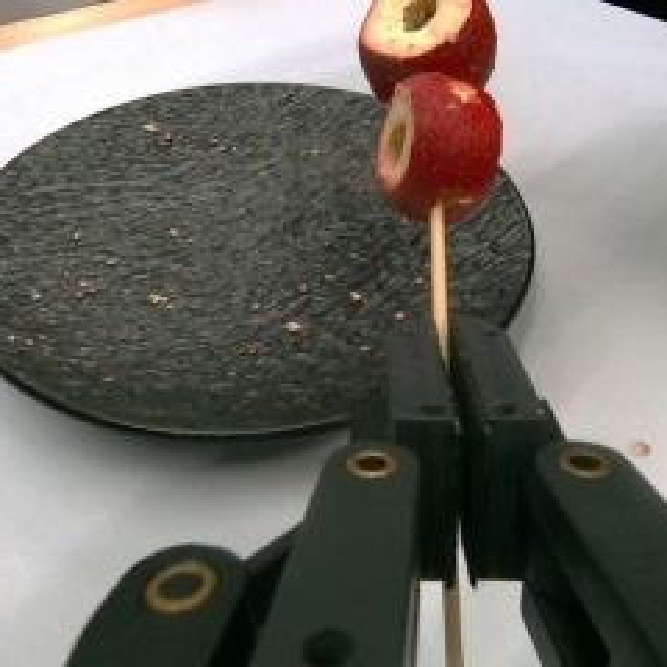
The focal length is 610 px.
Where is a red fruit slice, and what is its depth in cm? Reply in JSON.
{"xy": [423, 34], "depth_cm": 13.3}
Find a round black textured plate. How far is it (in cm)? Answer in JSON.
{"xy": [190, 270], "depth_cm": 22.2}
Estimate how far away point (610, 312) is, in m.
0.24
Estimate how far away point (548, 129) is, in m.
0.34
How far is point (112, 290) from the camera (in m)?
0.21
